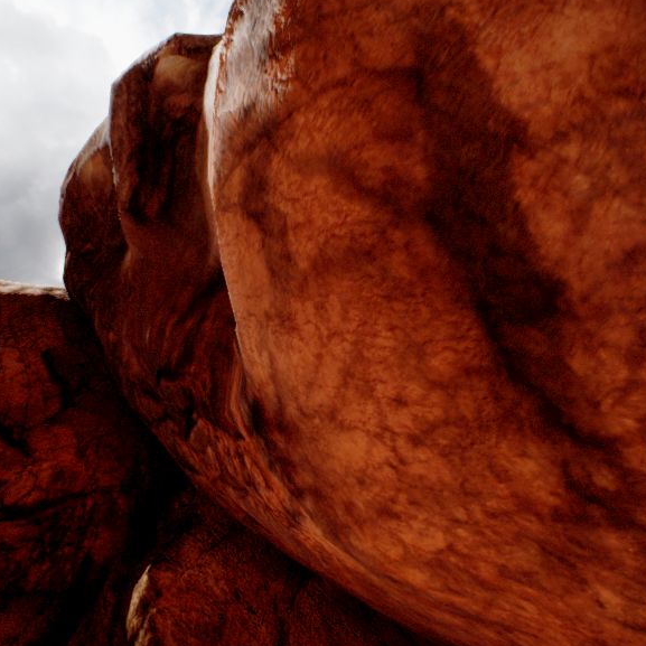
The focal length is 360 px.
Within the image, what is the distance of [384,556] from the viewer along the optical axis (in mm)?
3782

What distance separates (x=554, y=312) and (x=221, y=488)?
6.73 metres

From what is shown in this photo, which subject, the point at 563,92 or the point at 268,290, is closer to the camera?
the point at 563,92

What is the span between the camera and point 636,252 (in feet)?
6.84

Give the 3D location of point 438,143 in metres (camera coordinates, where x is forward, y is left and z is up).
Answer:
(2.38, -0.75, 1.17)

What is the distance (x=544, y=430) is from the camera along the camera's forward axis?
2.28 meters

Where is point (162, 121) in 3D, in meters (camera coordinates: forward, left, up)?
(6.58, 2.94, 3.69)

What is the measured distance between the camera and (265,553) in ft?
27.1

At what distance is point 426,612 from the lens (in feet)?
14.2

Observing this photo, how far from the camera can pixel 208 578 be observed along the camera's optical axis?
24.5 ft

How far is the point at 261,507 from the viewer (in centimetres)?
565

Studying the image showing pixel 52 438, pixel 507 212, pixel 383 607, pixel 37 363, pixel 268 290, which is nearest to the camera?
pixel 507 212

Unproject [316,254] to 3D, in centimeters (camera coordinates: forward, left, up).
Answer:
(296, 6, 56)

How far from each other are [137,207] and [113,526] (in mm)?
9020

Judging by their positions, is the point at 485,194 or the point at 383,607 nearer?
the point at 485,194

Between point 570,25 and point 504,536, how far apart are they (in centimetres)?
382

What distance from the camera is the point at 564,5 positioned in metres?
2.66

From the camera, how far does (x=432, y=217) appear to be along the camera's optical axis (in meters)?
2.34

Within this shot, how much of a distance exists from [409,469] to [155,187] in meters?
6.63

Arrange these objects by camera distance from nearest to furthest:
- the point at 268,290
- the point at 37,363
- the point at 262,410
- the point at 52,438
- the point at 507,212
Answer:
the point at 507,212 → the point at 268,290 → the point at 262,410 → the point at 52,438 → the point at 37,363

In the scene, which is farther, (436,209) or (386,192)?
(386,192)

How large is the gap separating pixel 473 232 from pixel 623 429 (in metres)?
1.42

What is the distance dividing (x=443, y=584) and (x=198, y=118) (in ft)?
22.9
